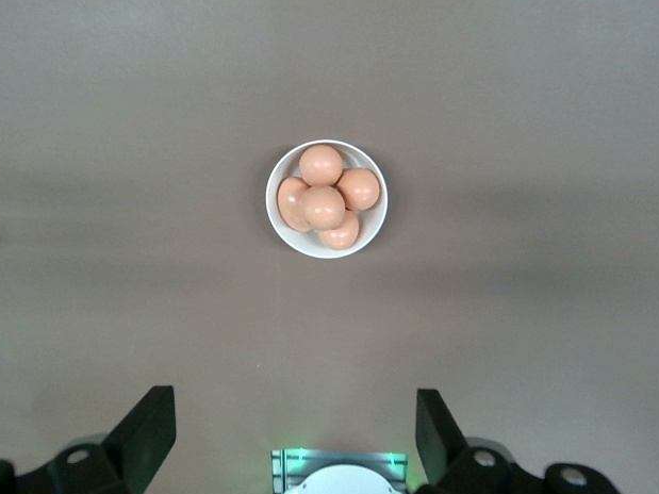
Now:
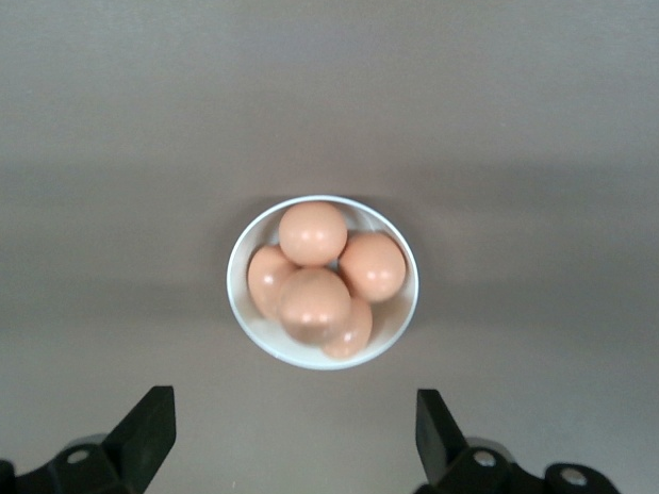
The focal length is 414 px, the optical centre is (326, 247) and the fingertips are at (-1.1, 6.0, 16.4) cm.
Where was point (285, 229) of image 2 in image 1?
[304, 162]
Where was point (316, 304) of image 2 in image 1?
[323, 202]
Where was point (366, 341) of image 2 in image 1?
[355, 237]
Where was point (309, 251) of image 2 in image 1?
[319, 174]
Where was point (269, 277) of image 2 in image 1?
[292, 197]
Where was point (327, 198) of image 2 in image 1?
[331, 141]
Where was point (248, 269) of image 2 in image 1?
[278, 193]
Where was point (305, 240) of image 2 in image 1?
[316, 167]
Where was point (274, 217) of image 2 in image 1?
[295, 156]
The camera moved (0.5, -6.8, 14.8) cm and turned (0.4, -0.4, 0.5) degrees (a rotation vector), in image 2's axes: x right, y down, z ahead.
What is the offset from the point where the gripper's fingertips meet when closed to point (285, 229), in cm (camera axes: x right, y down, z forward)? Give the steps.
Match in image 1: (304, 162)
Lens distortion: small
Without the rotation = (304, 162) rotated by (-0.4, 0.4, -0.5) degrees = (306, 165)
Parallax in y = 165 - 229 = -64 px
Pixels from centre = 165 - 247 = -82 px
Depth = (focal length * move down - pixels from centre * move ahead) / parallax = (414 * (-6.8) - (-82) * 14.8) / (-64) = (-2815.2 - (-1213.6)) / (-64) = -1601.6 / (-64) = 25.0 cm
Right of the camera = (x - centre x) * depth / focal length = (285 - 326) * 25.0 / 414 = -2.5 cm
Down from the camera = (y - centre y) * depth / focal length = (229 - 247) * 25.0 / 414 = -1.1 cm
From the fingertips = (right, down, depth) - fingertips = (-2.5, -1.1, 25.0) - (-1.1, 6.0, 16.4) = (-1.4, -7.1, 8.6) cm
If I closed now, would that point be between the fingertips? no
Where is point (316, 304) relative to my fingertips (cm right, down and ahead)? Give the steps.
Match in image 1: (323, 202)
Lens distortion: small
Without the rotation = (323, 202) rotated by (-0.4, 0.4, -0.5) degrees = (326, 205)
Parallax in y = 205 - 304 = -99 px
Pixels from centre = 205 - 247 = -42 px
Depth = (focal length * move down - pixels from centre * move ahead) / parallax = (414 * (-6.8) - (-42) * 14.8) / (-99) = (-2815.2 - (-621.6)) / (-99) = -2193.6 / (-99) = 22.2 cm
Right of the camera = (x - centre x) * depth / focal length = (316 - 326) * 22.2 / 414 = -0.5 cm
Down from the camera = (y - centre y) * depth / focal length = (304 - 247) * 22.2 / 414 = 3.1 cm
From the fingertips = (right, down, depth) - fingertips = (-0.5, 3.1, 22.2) - (-1.1, 6.0, 16.4) = (0.6, -2.9, 5.8) cm
If I closed now, would that point be between the fingertips? no
